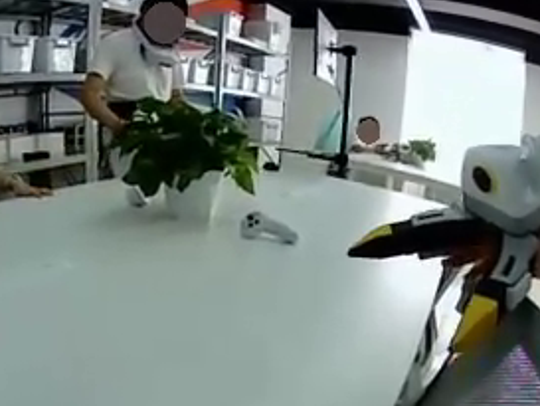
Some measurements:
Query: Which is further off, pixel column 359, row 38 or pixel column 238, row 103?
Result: pixel column 359, row 38
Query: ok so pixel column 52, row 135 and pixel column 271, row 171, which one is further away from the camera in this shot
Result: pixel column 52, row 135
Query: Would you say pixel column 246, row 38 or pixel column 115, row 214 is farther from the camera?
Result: pixel column 246, row 38
